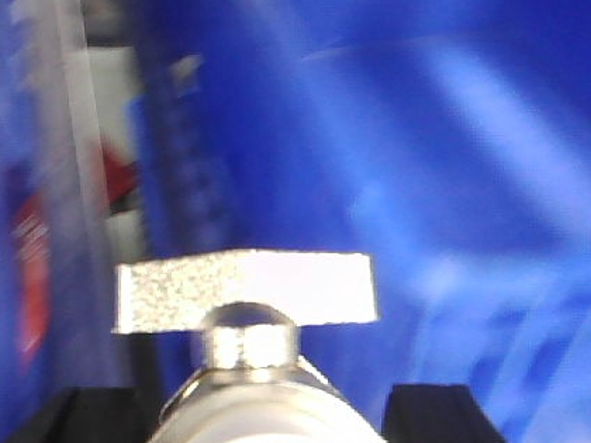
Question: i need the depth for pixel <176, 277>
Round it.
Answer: Around 11 cm

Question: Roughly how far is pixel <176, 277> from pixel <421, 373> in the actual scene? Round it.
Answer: Around 15 cm

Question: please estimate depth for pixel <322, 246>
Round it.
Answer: Around 32 cm

